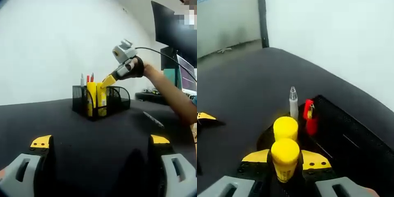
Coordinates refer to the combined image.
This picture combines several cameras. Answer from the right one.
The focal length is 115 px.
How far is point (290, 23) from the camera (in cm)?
55.3
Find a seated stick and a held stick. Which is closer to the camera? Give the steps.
Seated stick: pixel (286, 128), depth ≈ 13.2 cm
Held stick: pixel (285, 159), depth ≈ 9.9 cm
Compare the depths: 9.9 < 13.2
Closer to the camera: held stick
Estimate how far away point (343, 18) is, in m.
0.30
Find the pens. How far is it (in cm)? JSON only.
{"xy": [309, 115], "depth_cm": 12.8}
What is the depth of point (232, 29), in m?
0.67
